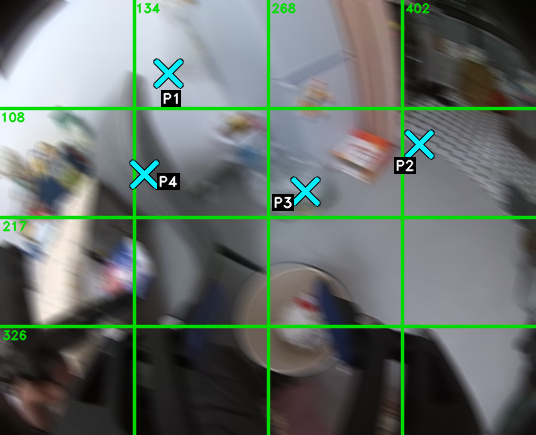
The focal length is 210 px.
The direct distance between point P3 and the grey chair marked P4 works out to 633 millimetres.
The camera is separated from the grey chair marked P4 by 316 millimetres.
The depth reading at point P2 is 928 millimetres.
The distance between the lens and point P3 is 823 millimetres.
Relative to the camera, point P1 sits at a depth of 735 millimetres.
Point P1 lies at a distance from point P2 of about 1472 millimetres.
